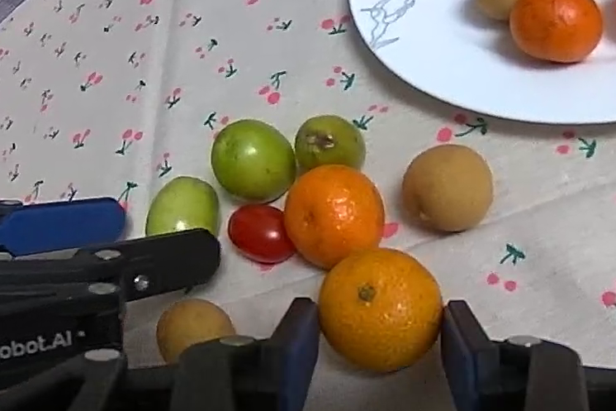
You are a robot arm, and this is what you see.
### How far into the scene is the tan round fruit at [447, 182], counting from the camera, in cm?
Somewhere near 18.2cm.

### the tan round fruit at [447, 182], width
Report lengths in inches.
Probably around 1.1in.

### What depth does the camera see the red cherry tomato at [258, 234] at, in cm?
It's roughly 20.9cm from the lens.

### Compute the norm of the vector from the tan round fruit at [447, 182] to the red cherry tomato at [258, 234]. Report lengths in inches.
roughly 2.7in

